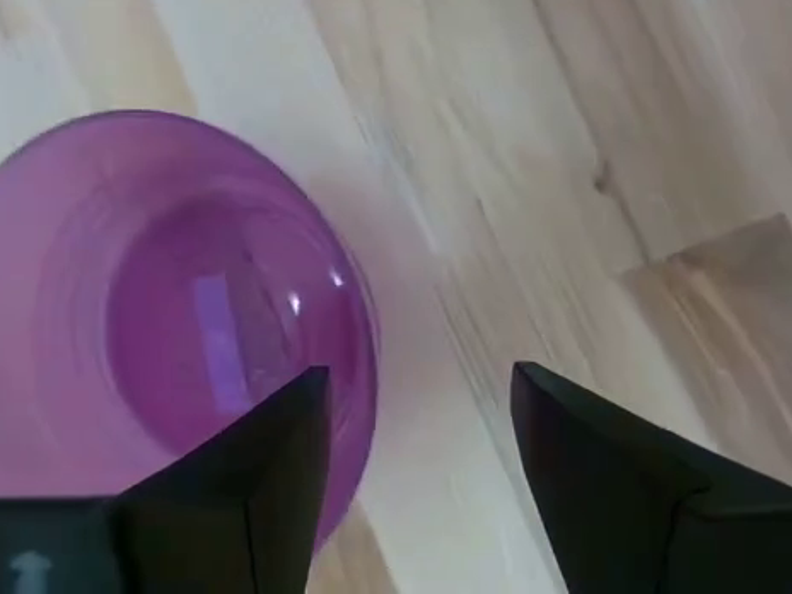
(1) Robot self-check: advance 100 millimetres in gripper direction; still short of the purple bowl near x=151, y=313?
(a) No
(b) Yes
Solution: a
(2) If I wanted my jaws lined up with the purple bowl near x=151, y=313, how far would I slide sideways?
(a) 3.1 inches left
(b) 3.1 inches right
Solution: a
